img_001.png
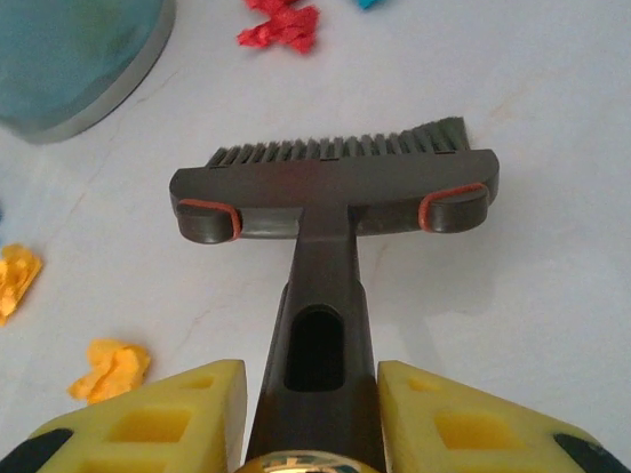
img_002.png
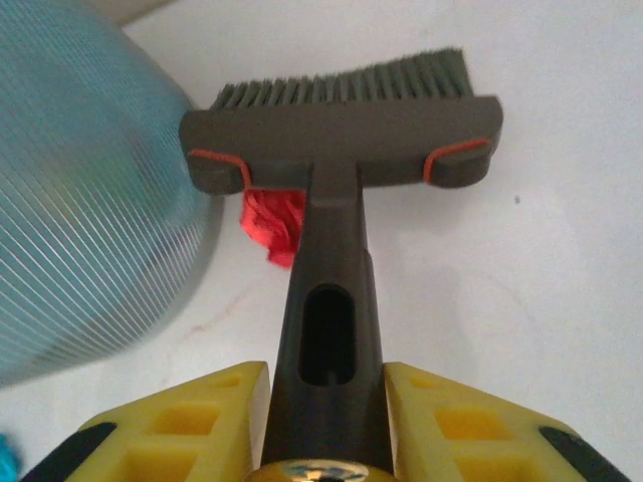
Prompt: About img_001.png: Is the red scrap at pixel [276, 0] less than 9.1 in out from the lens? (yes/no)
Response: No

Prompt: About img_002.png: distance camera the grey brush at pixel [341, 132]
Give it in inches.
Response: 6.4

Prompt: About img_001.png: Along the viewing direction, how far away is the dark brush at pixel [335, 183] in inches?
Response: 7.0

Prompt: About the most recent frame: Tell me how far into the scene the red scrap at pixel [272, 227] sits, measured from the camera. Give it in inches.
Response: 8.4

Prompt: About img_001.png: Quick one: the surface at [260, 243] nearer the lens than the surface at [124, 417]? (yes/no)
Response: No

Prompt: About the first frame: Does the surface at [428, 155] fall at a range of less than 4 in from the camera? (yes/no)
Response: No

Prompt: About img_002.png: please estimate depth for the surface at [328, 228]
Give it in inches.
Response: 4.8

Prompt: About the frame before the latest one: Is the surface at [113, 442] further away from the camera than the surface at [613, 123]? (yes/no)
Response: No

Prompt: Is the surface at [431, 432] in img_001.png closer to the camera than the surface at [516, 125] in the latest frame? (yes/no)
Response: Yes

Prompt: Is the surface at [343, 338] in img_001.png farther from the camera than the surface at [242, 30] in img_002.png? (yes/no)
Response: No

